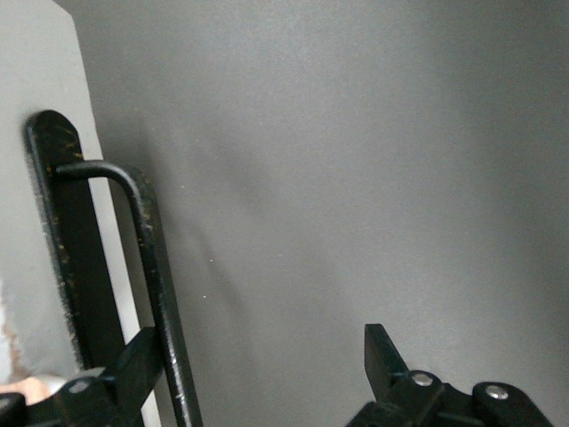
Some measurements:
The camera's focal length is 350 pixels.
Pixel column 53, row 41 is it farther from camera than pixel column 551, row 368? -> No
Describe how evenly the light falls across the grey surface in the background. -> Unevenly, with darker right corner
How far is pixel column 381, row 375 from where the picture was taken (meters)? -> 0.123 m
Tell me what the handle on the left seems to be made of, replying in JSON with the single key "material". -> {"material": "metal"}
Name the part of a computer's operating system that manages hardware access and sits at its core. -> The kernel
the depth at the black bar handle at column 154, row 268 (meters)? -> 0.134 m
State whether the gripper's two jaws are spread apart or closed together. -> Spread apart
